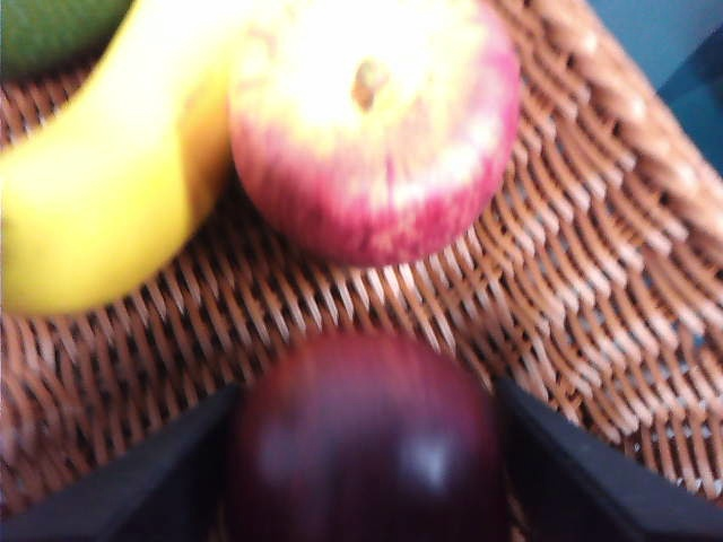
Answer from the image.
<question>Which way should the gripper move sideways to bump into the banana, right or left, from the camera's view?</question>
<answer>left</answer>
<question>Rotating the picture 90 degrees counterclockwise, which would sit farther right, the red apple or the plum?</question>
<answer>the plum</answer>
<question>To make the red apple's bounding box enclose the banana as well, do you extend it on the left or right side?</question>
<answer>left</answer>
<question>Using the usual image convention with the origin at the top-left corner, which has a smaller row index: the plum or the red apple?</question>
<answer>the red apple</answer>
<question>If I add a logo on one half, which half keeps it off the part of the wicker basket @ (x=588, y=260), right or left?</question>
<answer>left</answer>
